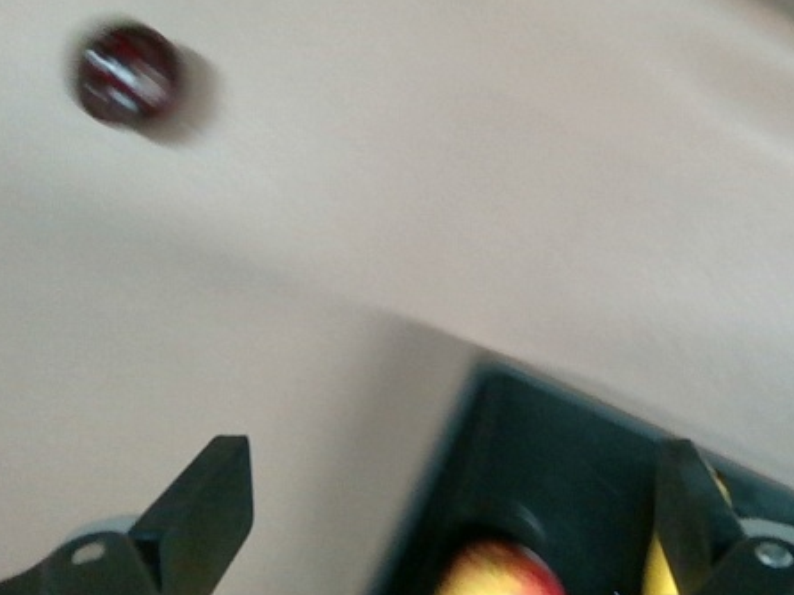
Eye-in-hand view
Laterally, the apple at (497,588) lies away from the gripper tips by 0.4 inches right.
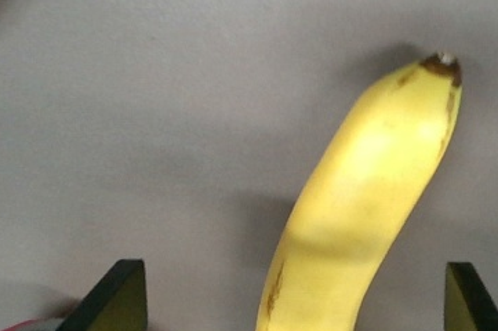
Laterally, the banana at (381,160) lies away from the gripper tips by 1.1 inches right.
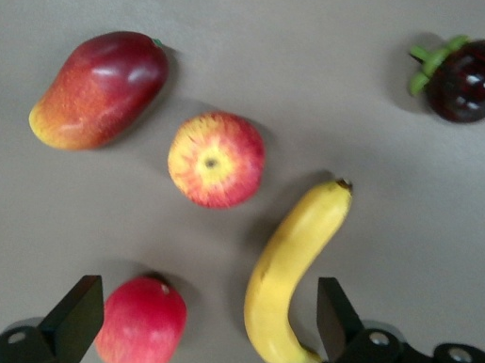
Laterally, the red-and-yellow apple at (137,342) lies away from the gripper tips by 2.6 inches left.
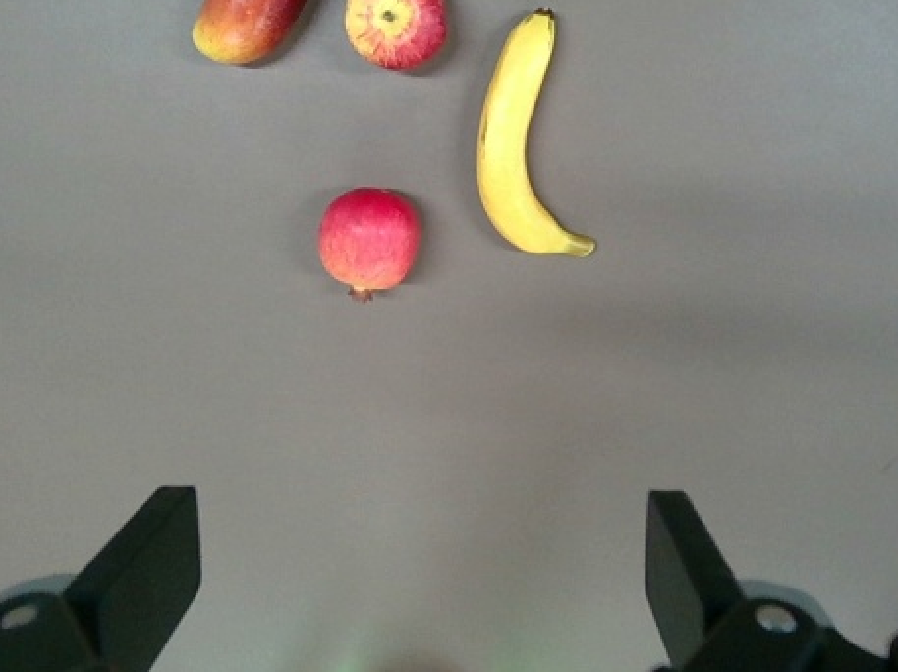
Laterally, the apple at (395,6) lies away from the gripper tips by 1.6 inches left.
